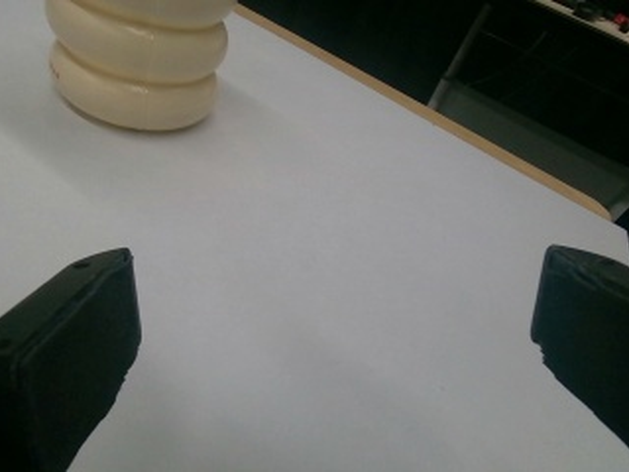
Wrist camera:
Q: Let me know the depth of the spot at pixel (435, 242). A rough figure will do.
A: 29cm
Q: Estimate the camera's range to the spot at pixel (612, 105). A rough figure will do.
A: 161cm
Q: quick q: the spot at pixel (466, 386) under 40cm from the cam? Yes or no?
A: Yes
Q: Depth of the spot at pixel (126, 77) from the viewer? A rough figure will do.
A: 23cm
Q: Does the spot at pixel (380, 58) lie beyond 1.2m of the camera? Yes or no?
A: Yes
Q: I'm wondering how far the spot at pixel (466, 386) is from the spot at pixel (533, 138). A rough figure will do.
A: 168cm
